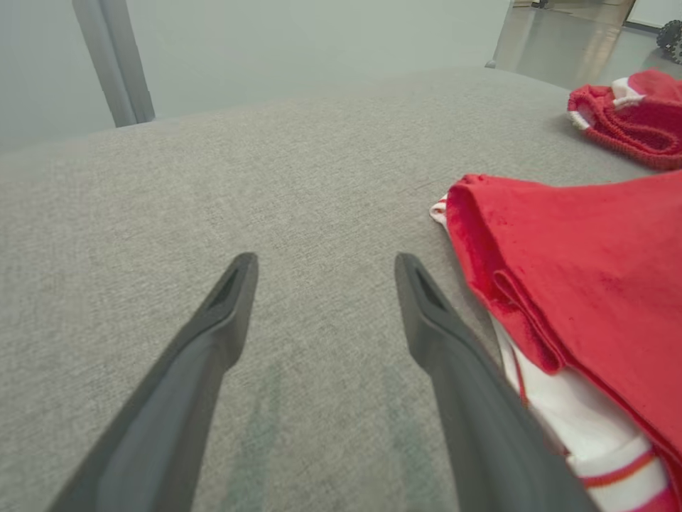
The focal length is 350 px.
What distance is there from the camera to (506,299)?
15.9 cm

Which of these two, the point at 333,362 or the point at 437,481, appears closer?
the point at 437,481

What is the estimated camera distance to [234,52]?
0.612 m

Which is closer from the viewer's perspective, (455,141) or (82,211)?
(82,211)

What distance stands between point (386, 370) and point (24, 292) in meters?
0.168

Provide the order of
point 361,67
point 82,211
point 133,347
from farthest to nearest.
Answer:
point 361,67
point 82,211
point 133,347

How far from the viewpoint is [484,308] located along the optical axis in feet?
0.553

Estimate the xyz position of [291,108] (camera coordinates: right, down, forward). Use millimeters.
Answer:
(-48, -149, 341)

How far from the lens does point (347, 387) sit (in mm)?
135

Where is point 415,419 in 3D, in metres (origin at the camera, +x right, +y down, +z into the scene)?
(0.028, 0.060, 0.131)

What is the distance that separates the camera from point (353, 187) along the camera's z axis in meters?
0.228

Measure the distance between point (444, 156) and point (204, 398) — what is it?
0.822ft

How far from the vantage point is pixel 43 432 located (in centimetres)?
11.1

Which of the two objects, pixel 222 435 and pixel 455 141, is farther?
pixel 455 141

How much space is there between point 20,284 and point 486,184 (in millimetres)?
239

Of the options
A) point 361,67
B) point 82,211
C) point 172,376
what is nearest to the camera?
point 172,376

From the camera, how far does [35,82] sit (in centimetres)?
46.0

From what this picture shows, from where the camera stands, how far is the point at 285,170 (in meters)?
0.238

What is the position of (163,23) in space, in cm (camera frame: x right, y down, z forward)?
(-28.6, -37.8, 52.2)

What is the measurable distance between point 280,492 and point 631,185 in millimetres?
233

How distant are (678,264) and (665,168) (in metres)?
0.183

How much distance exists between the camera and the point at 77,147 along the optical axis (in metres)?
0.262

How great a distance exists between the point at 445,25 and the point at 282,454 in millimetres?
1035
